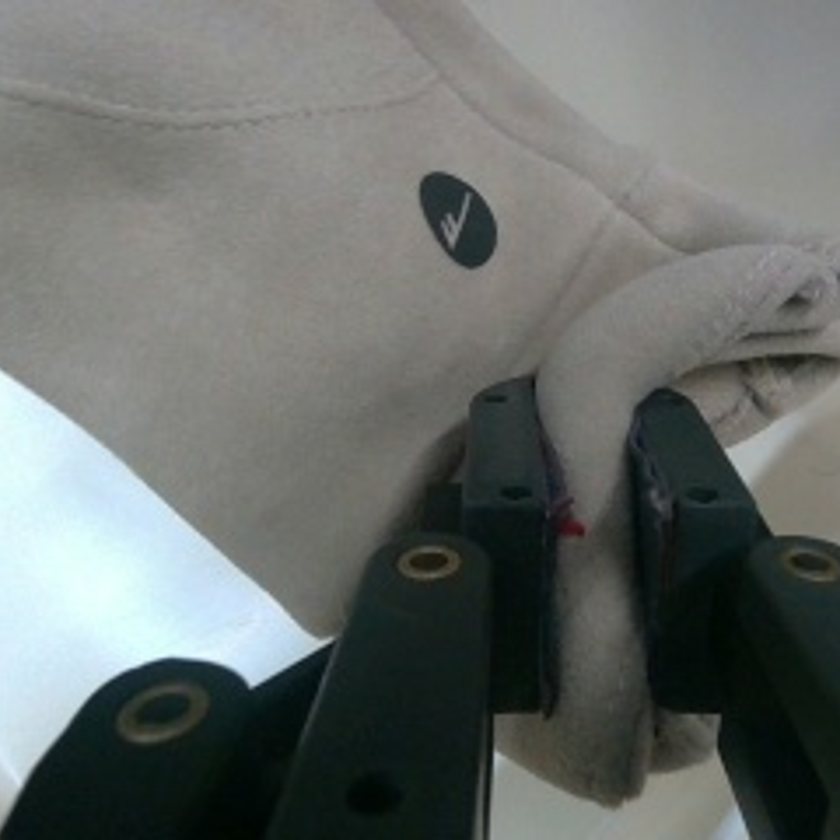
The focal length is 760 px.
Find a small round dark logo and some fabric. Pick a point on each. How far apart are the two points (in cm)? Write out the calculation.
Small round dark logo: pixel (456, 208), depth: about 13.3 cm
Fabric: pixel (253, 215), depth: about 10.4 cm
Gap in the image plane: about 2.8 cm
Depth gap = 13.3 - 10.4 = 2.9 cm
Total distance = sqrt(gap in the image plane^2 + depth gap^2) = sqrt(2.8^2 + 2.9^2) = 4.0 cm
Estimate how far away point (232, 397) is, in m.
0.100
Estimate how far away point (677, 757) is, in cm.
8.6
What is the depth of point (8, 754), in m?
0.176
